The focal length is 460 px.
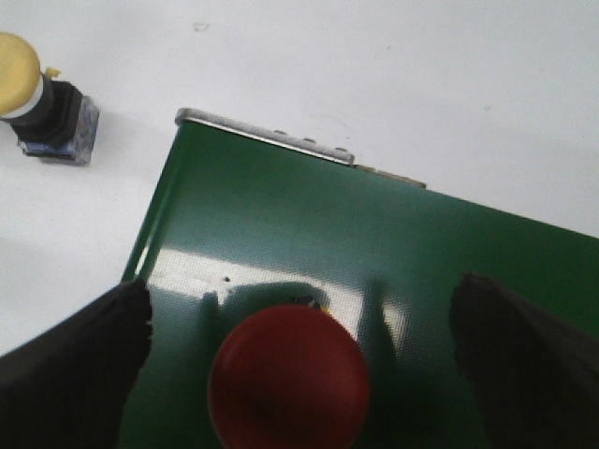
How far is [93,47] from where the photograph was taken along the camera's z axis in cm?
27.7

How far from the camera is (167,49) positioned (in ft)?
0.916

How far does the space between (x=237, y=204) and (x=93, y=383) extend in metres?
0.112

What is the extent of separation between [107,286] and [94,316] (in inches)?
6.92

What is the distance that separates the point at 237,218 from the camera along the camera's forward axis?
0.190 m

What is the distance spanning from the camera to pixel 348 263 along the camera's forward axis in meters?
0.188

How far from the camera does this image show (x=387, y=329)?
18.3 cm

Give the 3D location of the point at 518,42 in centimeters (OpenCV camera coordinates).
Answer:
(13.6, -10.0, 28.8)

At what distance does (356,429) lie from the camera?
0.122m

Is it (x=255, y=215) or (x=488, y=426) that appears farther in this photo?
(x=255, y=215)

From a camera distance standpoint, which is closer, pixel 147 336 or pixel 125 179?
pixel 147 336

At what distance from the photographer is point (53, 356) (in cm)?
7.3

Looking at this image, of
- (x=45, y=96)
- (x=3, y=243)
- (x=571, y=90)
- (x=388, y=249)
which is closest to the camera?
(x=388, y=249)

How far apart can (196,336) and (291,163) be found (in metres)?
0.080

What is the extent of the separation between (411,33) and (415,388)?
0.209 meters

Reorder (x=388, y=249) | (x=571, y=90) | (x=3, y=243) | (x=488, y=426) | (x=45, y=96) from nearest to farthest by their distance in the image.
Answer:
(x=488, y=426)
(x=388, y=249)
(x=45, y=96)
(x=3, y=243)
(x=571, y=90)

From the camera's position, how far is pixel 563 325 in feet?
0.268

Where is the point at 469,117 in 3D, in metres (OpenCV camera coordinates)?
(0.101, -0.052, 0.276)

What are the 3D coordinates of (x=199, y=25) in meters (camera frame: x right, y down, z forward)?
(-0.062, -0.109, 0.283)

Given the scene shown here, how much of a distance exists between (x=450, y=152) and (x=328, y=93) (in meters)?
0.080

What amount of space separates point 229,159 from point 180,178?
22mm

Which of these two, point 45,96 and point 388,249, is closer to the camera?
point 388,249

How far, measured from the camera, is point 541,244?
0.191 m
